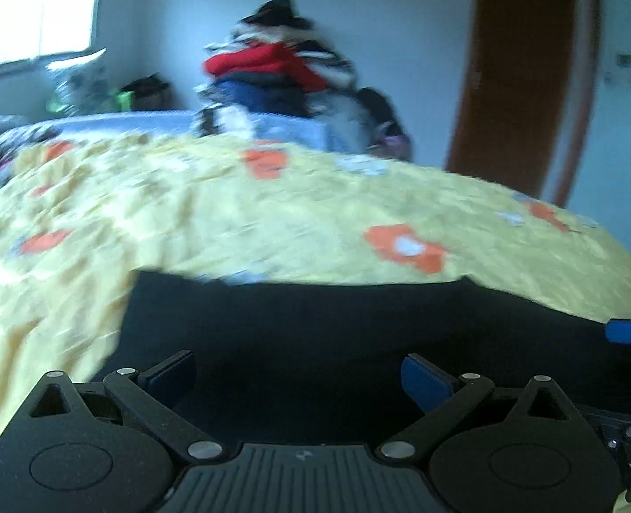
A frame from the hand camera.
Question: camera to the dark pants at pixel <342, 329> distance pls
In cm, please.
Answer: Somewhere near 22.1 centimetres.

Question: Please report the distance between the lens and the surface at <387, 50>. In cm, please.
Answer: Estimated at 199.1 centimetres.

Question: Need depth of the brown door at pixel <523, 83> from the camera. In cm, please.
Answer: Approximately 184.2 centimetres.

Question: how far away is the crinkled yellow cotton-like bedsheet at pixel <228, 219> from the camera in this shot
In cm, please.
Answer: About 36.7 centimetres.

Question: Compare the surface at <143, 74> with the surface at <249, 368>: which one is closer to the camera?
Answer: It's the surface at <249, 368>.

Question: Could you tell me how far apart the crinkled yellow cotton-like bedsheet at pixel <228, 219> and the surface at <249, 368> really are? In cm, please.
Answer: Around 21.7 centimetres.

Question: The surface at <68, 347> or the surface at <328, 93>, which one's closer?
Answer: The surface at <68, 347> sits closer.

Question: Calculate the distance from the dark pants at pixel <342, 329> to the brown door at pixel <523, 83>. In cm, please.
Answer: That's roughly 262.1 centimetres.

